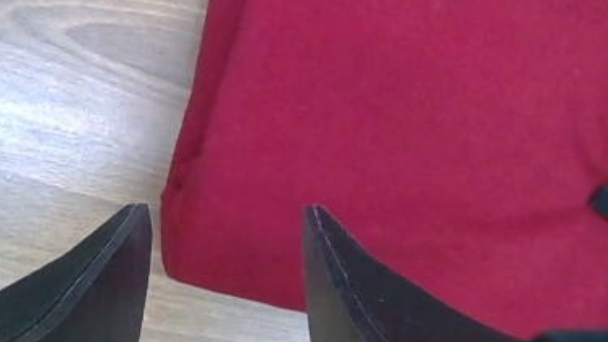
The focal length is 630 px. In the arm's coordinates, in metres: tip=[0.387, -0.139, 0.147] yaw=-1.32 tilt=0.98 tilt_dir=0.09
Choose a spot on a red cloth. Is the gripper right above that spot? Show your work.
Red cloth: at (434, 62)
Going straight down, the gripper lands at: (169, 210)
Gap right in the image ≈ 0.118 m
Gap up in the image ≈ 0.066 m
Image right, in the arm's axes = (cos(yaw), sin(yaw)) = (cos(-1.32), sin(-1.32)) = (0.248, -0.969)
Image up, in the arm's axes = (-sin(yaw), cos(yaw)) = (0.969, 0.248)
Move = gap right · image right + gap up · image up = 0.118 · (0.248, -0.969) + 0.066 · (0.969, 0.248) = (0.093, -0.098) m
New position = tip + move = (0.387, -0.139) + (0.093, -0.098) = (0.480, -0.237) m
Length of the move = √(0.093² + (-0.098)²) = 0.135 m
Lined up (within 0.02 m)? 0.135 ≥ 0.02, so no
